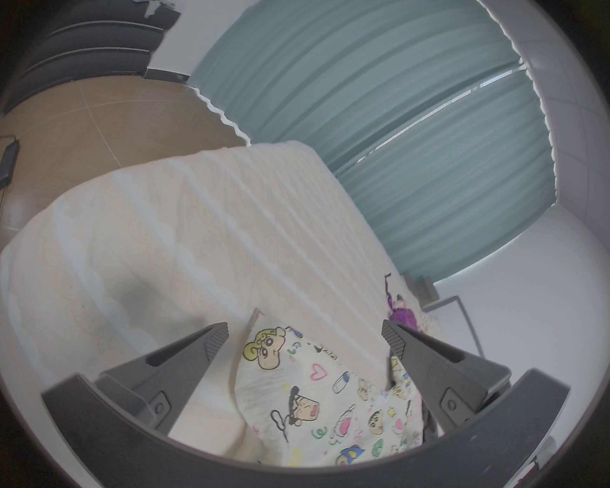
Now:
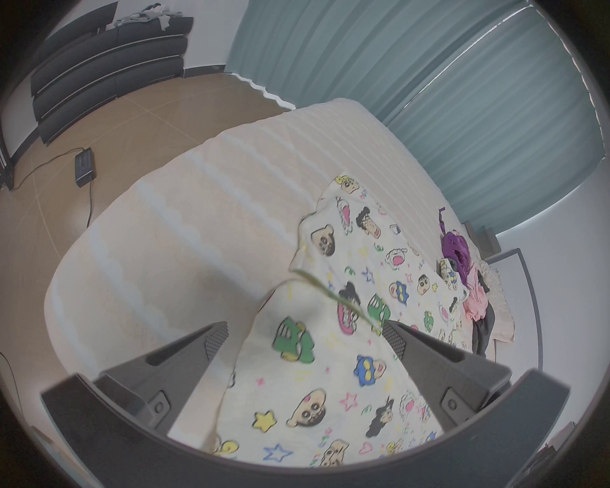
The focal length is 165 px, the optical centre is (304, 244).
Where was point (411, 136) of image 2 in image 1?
[360, 191]
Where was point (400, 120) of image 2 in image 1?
[350, 174]
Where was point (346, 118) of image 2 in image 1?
[293, 169]
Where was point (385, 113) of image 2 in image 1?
[337, 165]
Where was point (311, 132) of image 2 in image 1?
[227, 195]
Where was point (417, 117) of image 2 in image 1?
[369, 173]
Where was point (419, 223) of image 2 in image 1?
[368, 315]
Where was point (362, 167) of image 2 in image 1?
[302, 253]
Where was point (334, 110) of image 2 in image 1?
[281, 156]
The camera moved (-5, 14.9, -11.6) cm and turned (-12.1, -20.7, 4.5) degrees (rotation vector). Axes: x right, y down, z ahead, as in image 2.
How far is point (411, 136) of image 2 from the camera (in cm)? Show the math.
Same point in image 1: (360, 191)
Lens distortion: too large to triangulate
Depth by eye ≈ 103.3 cm
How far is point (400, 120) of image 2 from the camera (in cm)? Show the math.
Same point in image 1: (350, 174)
Lens distortion: too large to triangulate
Depth by eye ≈ 98.0 cm
